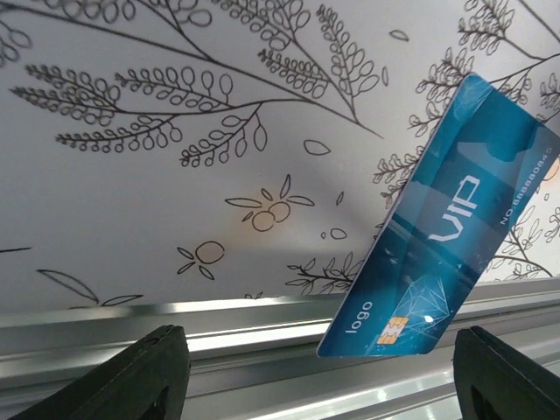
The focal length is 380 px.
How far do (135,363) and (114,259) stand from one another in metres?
0.020

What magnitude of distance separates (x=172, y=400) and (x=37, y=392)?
0.026m

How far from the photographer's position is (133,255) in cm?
7.4

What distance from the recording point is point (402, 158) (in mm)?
87

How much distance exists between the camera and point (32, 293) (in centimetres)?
7.0

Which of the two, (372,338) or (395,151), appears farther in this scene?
(372,338)

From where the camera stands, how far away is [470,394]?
8.1cm

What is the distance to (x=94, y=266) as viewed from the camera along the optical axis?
72mm

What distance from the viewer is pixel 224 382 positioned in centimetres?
10.2

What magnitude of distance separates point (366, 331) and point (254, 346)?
0.035m

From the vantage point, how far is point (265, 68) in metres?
0.066

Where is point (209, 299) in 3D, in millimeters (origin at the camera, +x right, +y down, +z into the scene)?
(-15, 20, 86)

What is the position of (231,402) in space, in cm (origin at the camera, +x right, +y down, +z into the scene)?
(-1.3, 5.2, 10.4)

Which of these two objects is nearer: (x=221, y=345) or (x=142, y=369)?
(x=142, y=369)

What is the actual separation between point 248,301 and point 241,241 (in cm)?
1.7

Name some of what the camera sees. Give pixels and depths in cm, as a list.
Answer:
- aluminium rail (206, 341): 9.3 cm
- blue VIP credit card (458, 219): 10.5 cm

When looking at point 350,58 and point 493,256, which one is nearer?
point 350,58

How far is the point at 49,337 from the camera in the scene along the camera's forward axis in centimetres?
7.6
